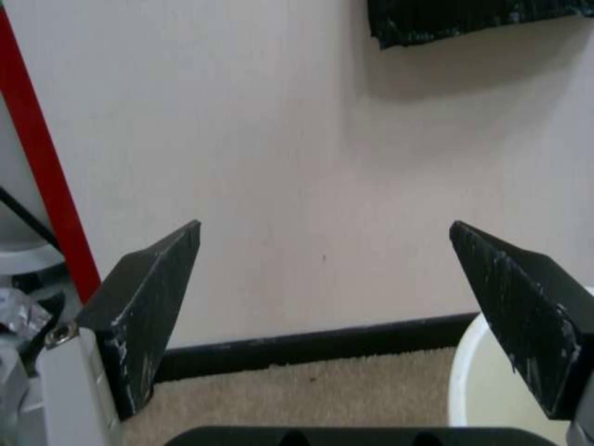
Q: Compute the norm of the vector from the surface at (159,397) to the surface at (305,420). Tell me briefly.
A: Around 25 cm, point to point.
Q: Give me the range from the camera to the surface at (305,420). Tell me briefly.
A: Somewhere near 46 cm.
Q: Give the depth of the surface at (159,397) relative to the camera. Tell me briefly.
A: 50 cm or so.
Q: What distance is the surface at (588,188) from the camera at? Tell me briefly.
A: Looks like 45 cm.
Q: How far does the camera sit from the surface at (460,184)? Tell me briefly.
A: Roughly 44 cm from the viewpoint.
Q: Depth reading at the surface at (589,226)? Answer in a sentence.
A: The surface at (589,226) sits about 47 cm away.
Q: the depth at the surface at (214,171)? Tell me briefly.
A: Looks like 41 cm.
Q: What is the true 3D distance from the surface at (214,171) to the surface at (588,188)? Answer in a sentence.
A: That's roughly 56 cm.
